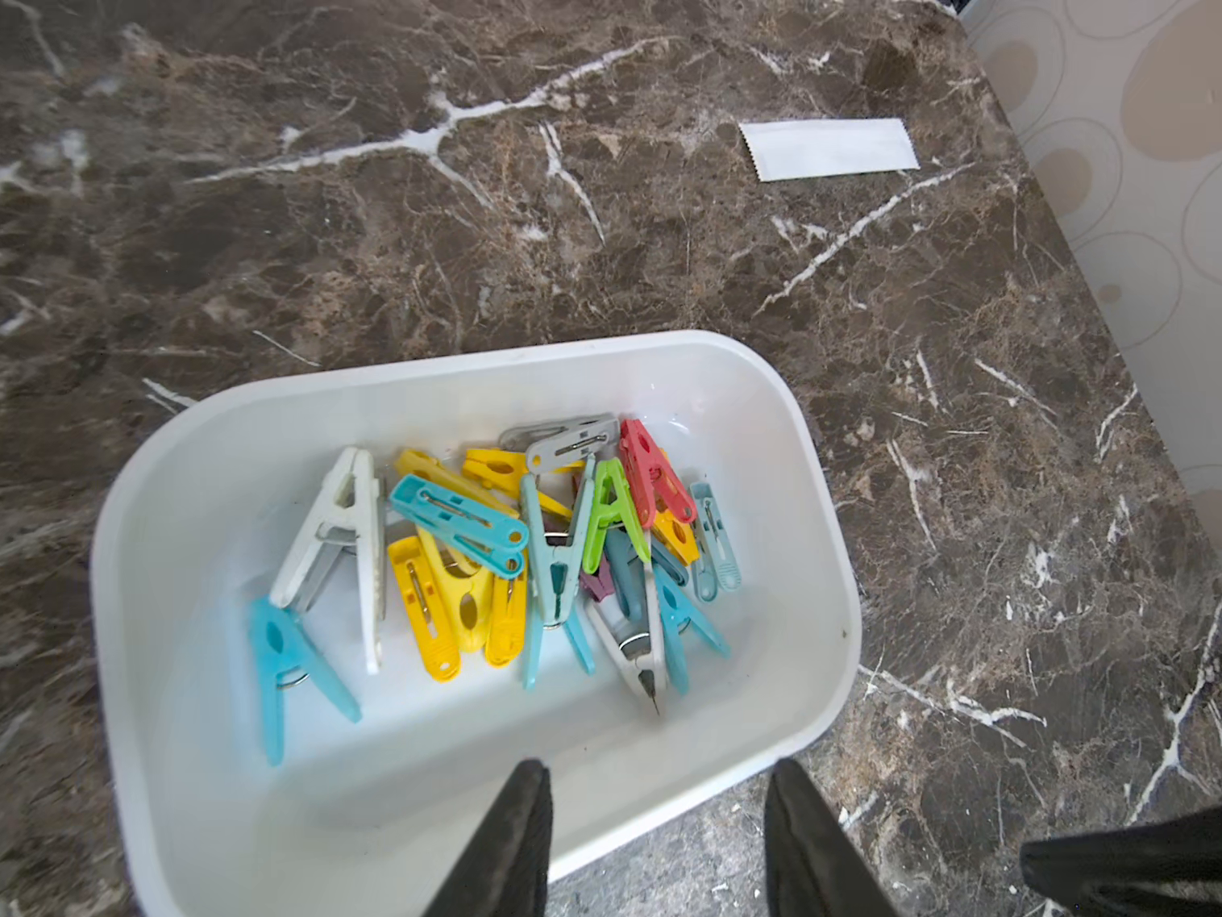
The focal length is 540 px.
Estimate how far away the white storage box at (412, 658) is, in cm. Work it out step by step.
Physical size ≈ 24.7 cm
Opposite edges: (103, 703), (856, 596)
Size in pixels = √((856 − 103)² + (703 − 596)²) = 761 px
Depth = focal length × physical size / size in pixels = 540 × 24.7 / 761 = 17.5 cm
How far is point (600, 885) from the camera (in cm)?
23.2
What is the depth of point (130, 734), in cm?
13.9
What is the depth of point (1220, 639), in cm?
43.0
